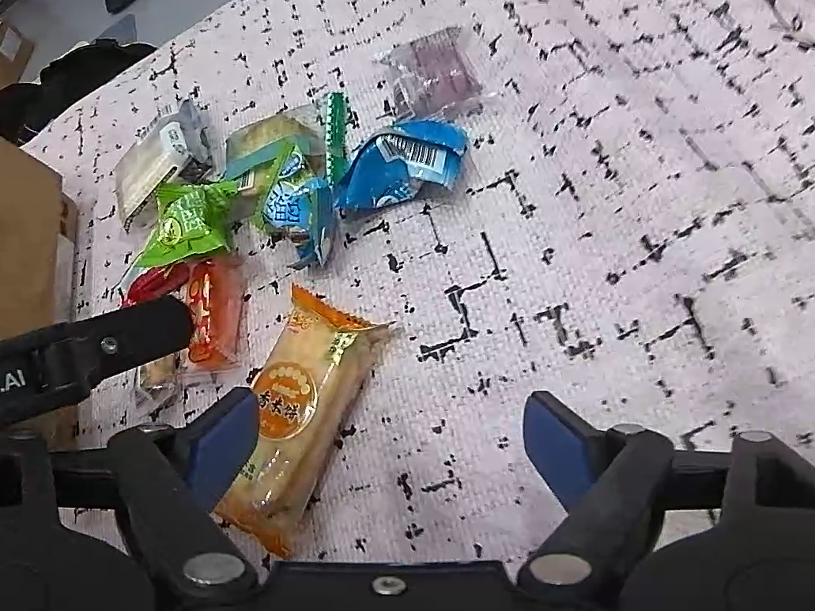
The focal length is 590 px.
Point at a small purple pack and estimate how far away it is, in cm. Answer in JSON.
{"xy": [436, 73], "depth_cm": 26.3}
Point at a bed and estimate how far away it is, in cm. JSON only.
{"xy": [729, 148], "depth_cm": 21.2}
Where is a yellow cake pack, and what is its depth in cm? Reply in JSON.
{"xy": [302, 409], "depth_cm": 21.1}
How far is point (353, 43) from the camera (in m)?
0.33
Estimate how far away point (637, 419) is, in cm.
18.6
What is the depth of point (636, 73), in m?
0.24
